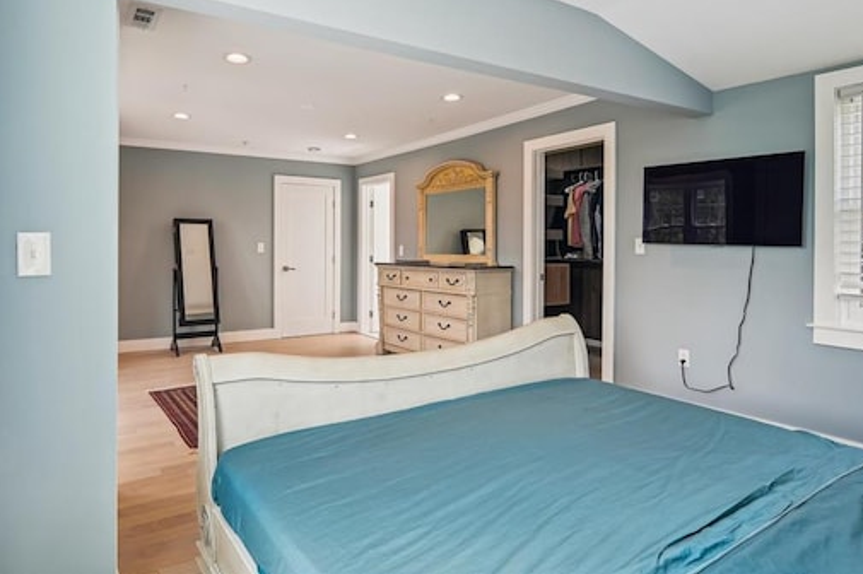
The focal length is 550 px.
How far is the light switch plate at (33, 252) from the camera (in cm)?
152.6
